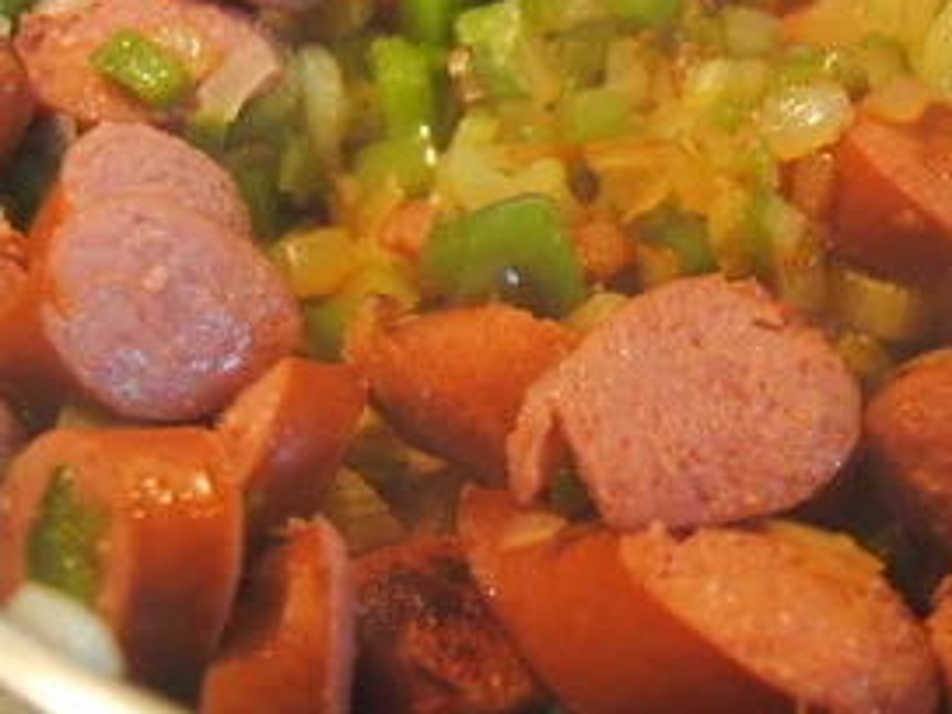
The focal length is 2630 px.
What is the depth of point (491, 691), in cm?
26.7
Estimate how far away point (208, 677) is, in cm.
25.3
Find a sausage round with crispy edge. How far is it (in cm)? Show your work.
Pixel: (691, 411)
Edges: (509, 439), (855, 386)
Apparent size = √((855 - 509)² + (439 - 386)²) = 350 px
Actual size ≈ 3.7 cm
Depth = focal length × actual size / apparent size = 2630 × 3.7 / 350 = 27.8 cm
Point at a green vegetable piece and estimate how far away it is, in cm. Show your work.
Pixel: (505, 257)
Edges: (421, 250), (582, 271)
Apparent size = √((582 - 421)² + (271 - 250)²) = 162 px
Actual size ≈ 1.8 cm
Depth = focal length × actual size / apparent size = 2630 × 1.8 / 162 = 29.2 cm
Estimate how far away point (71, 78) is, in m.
0.31
